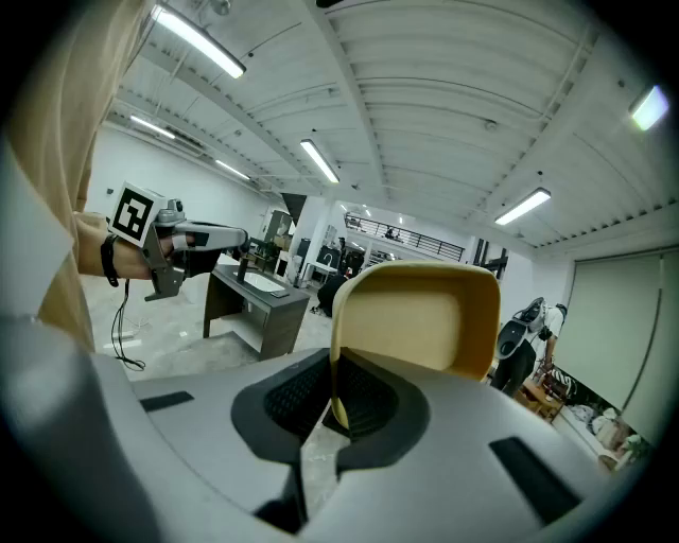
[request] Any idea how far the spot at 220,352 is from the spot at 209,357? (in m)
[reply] 0.12
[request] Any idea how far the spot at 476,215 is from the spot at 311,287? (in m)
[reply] 4.33
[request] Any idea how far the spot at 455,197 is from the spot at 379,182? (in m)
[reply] 1.46
